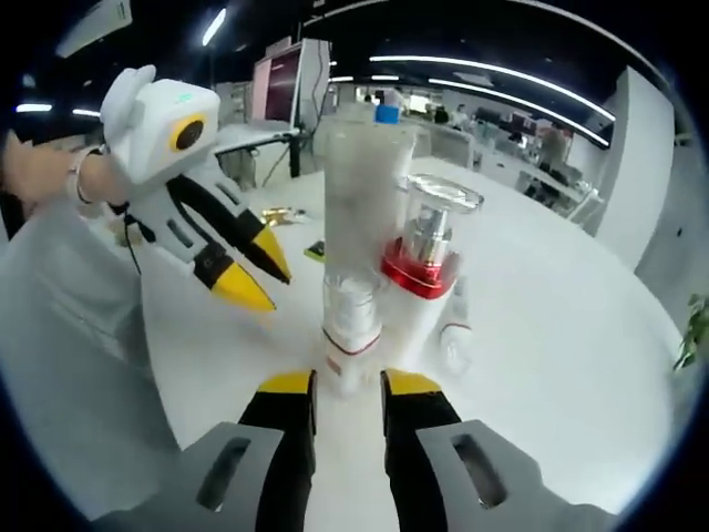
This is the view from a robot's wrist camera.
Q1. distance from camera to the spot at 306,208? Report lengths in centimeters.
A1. 44.5 cm from the camera.

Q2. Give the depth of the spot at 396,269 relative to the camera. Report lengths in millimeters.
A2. Estimated at 116 mm.

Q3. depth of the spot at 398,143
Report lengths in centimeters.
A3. I'd say 9.8 cm.

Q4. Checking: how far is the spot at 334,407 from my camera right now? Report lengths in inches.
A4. 6.7 in, roughly.

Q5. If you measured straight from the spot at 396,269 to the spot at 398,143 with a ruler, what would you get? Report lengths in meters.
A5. 0.062 m

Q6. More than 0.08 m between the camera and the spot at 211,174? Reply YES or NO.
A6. YES

